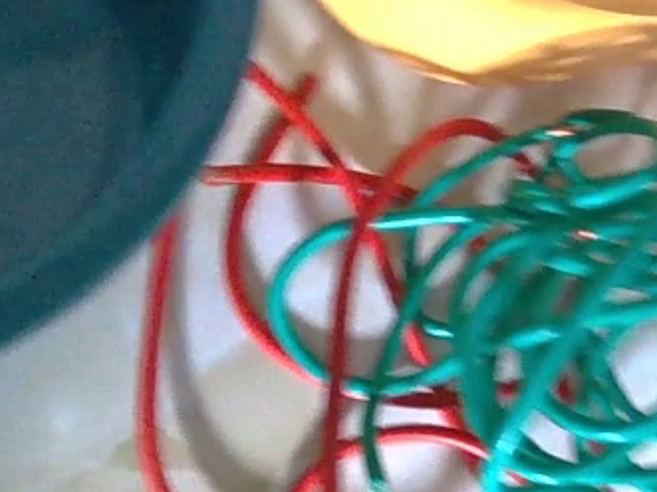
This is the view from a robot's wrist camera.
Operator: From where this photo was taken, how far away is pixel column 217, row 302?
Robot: About 14.4 centimeters.
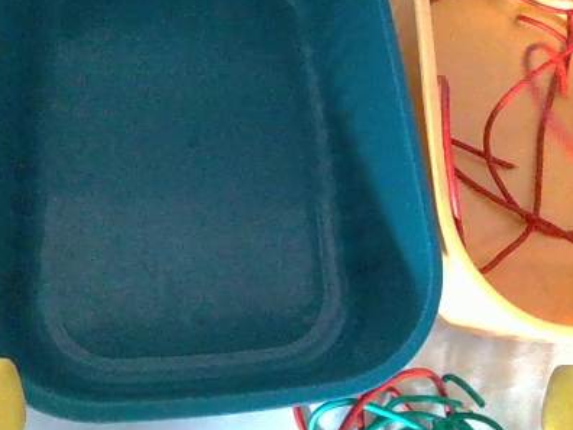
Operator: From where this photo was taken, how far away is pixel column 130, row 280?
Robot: About 24.0 centimeters.
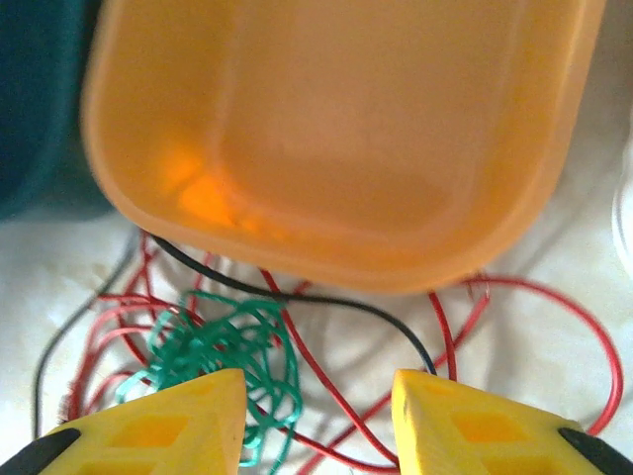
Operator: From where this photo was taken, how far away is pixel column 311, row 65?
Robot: About 19.0 centimeters.
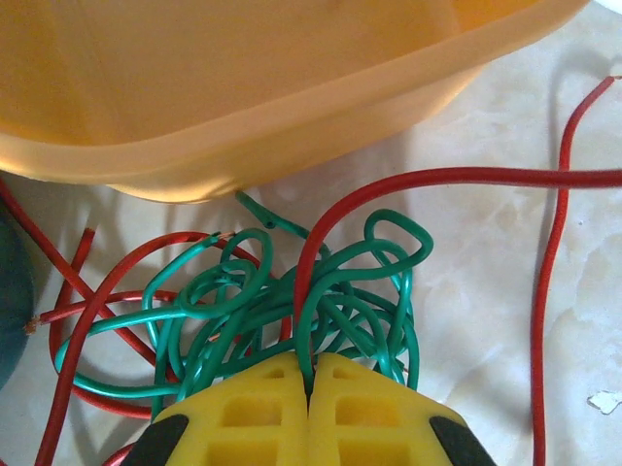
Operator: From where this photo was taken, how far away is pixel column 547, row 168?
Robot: About 13.6 centimeters.
